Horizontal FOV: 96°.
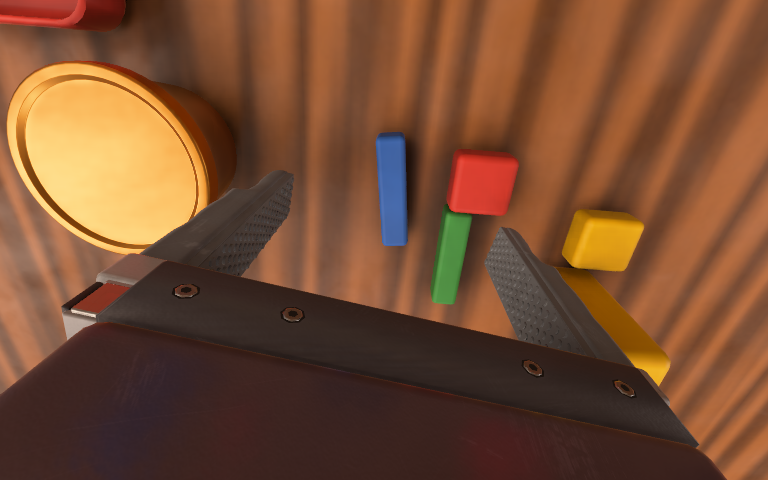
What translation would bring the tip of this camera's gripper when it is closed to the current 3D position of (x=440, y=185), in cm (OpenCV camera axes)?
(2.9, -2.3, 2.6)

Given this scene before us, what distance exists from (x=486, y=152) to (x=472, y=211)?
34 millimetres

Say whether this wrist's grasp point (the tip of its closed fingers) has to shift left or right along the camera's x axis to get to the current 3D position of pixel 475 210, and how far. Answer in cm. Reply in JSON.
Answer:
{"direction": "right", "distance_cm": 4.7}

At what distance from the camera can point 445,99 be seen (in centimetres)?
19.0

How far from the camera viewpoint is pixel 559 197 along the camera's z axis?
212 mm

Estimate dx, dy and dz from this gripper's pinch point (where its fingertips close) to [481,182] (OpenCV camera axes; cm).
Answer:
(4.8, -2.1, 0.4)

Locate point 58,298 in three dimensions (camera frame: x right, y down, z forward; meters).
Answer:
(-0.247, 0.044, 0.262)

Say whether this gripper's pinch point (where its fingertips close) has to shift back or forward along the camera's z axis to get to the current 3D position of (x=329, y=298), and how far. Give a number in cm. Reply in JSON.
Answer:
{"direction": "back", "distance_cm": 11.0}

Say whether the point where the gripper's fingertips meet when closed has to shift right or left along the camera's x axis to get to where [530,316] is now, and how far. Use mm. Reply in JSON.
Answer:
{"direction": "right", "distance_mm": 51}

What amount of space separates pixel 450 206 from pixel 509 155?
0.042m

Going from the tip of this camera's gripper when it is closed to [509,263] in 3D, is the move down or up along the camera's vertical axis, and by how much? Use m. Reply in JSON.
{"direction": "down", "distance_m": 0.021}

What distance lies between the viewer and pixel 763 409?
0.284 metres

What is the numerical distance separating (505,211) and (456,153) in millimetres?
43

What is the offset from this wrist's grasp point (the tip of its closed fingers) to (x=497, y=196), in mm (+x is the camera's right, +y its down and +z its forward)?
(58, -14, 7)

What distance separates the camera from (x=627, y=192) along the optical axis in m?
0.209

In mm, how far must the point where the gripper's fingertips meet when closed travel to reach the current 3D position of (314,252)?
75

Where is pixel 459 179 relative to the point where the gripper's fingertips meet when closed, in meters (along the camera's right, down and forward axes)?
(0.036, -0.023, 0.004)

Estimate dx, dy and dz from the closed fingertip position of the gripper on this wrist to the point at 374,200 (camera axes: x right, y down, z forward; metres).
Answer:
(-0.011, -0.014, 0.032)

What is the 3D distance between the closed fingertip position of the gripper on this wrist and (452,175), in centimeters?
4.4

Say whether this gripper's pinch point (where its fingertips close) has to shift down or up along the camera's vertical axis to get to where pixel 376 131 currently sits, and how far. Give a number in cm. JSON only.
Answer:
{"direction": "up", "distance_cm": 5.2}
